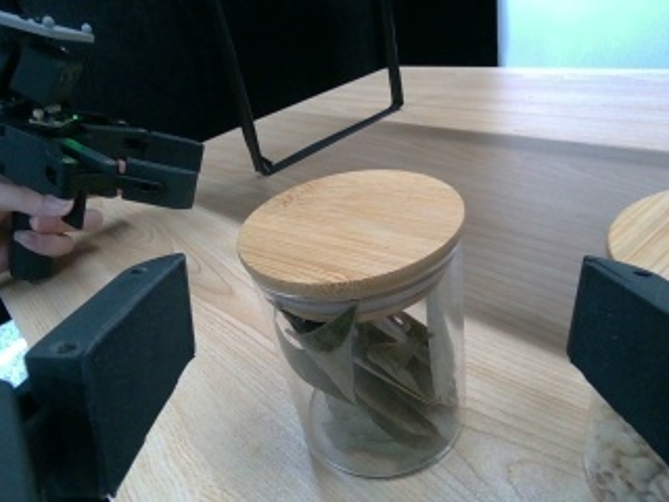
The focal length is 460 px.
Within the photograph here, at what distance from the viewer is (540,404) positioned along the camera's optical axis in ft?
0.547

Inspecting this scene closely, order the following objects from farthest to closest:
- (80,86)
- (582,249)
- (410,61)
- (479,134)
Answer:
(410,61) > (80,86) > (479,134) > (582,249)

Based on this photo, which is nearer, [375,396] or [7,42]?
[375,396]

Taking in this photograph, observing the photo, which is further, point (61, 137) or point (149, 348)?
point (61, 137)

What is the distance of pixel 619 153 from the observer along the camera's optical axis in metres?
0.324

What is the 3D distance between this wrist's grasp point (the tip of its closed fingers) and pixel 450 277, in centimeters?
2.7

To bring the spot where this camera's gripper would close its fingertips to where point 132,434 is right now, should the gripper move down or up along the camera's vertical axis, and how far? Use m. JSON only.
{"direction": "down", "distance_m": 0.023}

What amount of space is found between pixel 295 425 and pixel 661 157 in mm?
304

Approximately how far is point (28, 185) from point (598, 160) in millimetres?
369

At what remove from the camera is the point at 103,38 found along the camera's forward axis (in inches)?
42.38

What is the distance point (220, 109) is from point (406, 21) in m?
0.701

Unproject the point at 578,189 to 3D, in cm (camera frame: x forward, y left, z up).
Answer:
(29.4, -15.9, 4.0)

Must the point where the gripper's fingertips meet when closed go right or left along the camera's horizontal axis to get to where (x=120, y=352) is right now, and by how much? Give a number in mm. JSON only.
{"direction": "left", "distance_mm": 43}

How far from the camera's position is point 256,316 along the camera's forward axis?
0.791 feet

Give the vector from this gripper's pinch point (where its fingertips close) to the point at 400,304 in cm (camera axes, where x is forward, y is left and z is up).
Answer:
(0.5, -0.7, -0.7)

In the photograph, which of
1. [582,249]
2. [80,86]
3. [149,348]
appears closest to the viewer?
[149,348]

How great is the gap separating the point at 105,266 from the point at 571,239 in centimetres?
30.2

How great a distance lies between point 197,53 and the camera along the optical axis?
48.58 inches

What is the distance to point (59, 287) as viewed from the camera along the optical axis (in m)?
0.309

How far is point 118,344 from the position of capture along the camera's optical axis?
6.8 centimetres

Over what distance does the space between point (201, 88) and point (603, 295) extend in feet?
4.403

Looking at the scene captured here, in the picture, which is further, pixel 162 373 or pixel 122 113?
pixel 122 113

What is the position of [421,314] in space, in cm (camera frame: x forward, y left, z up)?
(12.2, -2.3, -1.7)

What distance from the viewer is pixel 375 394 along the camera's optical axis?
13.2 centimetres

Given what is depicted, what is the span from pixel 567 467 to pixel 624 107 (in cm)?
37.0

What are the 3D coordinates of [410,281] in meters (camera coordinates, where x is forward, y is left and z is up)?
(0.113, -0.019, -0.008)

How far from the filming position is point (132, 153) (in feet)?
1.068
